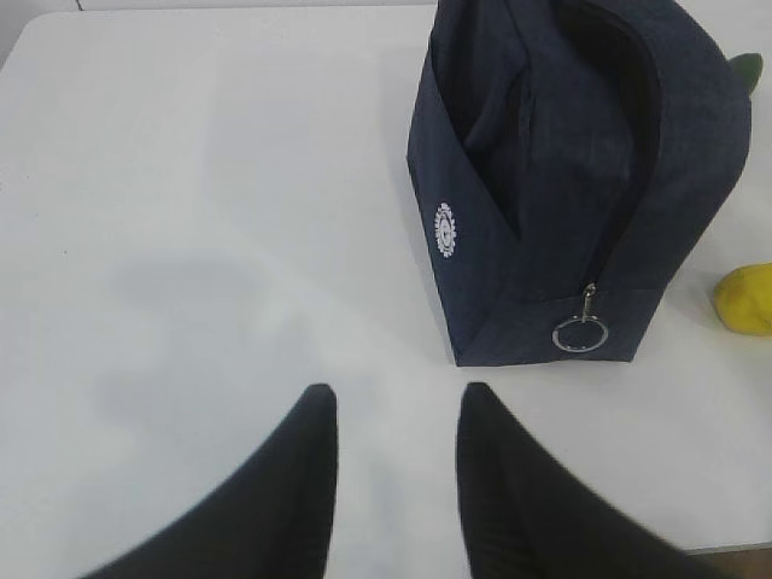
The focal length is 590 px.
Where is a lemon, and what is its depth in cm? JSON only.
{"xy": [743, 292], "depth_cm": 38.5}
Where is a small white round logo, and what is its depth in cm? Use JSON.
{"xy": [443, 220], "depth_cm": 36.1}
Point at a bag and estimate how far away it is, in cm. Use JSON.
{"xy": [580, 132], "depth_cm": 25.7}
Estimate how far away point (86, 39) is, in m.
0.58
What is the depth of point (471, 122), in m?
0.33
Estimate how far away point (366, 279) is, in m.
0.41
